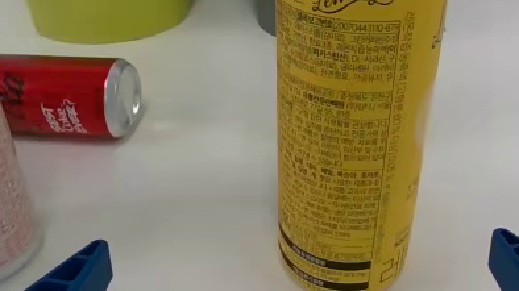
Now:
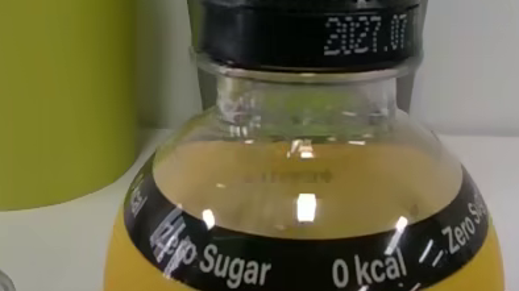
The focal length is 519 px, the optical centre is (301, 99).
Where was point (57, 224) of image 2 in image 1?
[141, 52]
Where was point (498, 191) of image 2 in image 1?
[491, 30]
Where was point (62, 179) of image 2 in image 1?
[139, 19]
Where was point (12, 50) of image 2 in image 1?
out of view
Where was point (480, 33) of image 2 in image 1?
out of view
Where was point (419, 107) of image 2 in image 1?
out of view
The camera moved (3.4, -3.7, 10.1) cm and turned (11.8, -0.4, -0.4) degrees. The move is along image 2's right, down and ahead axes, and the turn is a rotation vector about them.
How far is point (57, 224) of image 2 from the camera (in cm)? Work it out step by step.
Same point in image 1: (141, 52)
Lens distortion: small
Corrected for the turn = (141, 52) rotated by (-11.8, 0.4, 0.4) degrees = (145, 158)
Disparity in x = 145 − 57 = 88 px
Pixels from centre = 145 − 301 = -156 px
Depth = (focal length × move right − pixels from centre × move ahead) ÷ disparity = (519 × 3.4 − (-156) × 10.1) ÷ 88 = (1764.6 − (-1575.6)) ÷ 88 = 3340.2 ÷ 88 = 38.0 cm
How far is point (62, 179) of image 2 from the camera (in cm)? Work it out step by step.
Same point in image 1: (139, 19)
Lens distortion: small
Corrected for the turn = (139, 19) rotated by (-11.8, 0.4, 0.4) degrees = (145, 125)
Disparity in x = 145 − 62 = 83 px
Pixels from centre = 145 − 301 = -156 px
Depth = (focal length × move right − pixels from centre × move ahead) ÷ disparity = (519 × 3.4 − (-156) × 10.1) ÷ 83 = (1764.6 − (-1575.6)) ÷ 83 = 3340.2 ÷ 83 = 40.2 cm
